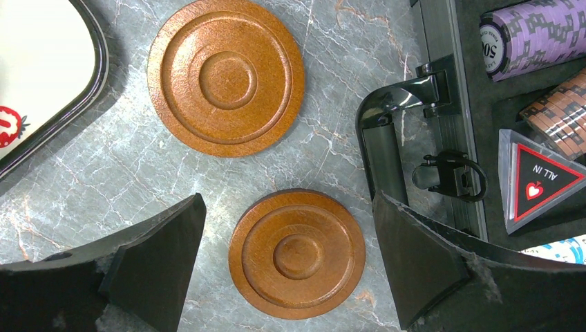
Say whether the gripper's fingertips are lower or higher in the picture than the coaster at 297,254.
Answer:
higher
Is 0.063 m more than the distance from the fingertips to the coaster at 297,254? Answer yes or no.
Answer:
no
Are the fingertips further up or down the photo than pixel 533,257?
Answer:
up
